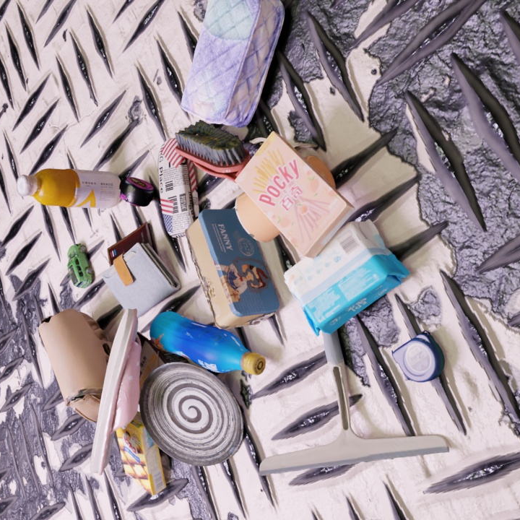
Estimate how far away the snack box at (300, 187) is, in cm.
83.1
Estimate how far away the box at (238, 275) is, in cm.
96.1
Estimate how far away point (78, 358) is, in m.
1.14
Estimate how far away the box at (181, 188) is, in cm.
107.7
